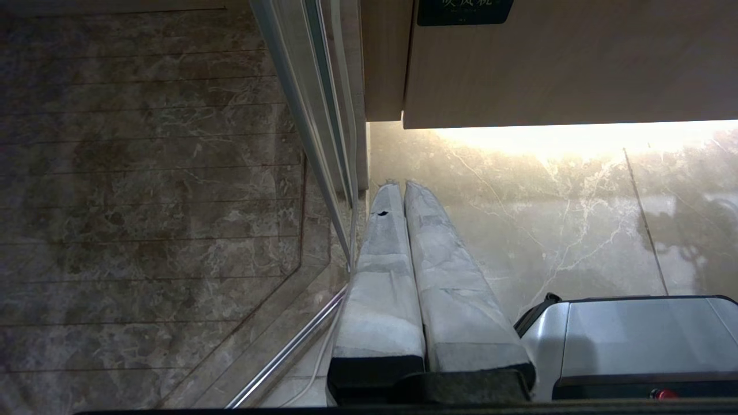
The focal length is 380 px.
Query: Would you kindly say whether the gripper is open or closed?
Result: It looks closed
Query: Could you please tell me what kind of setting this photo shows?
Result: An indoor room, possibly a bathroom
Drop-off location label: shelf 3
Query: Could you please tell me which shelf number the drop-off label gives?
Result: The label gives shelf 3.
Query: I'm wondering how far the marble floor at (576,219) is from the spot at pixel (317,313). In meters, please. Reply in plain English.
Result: About 0.586 meters.
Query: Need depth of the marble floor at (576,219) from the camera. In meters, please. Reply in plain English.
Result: I'd say 0.809 meters.
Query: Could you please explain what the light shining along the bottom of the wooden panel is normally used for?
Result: It is normally used to light up the area around it.
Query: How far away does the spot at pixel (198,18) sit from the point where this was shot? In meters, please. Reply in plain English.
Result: The depth is 1.064 meters.
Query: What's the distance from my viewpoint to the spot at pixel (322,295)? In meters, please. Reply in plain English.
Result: It's roughly 0.743 meters from the lens.
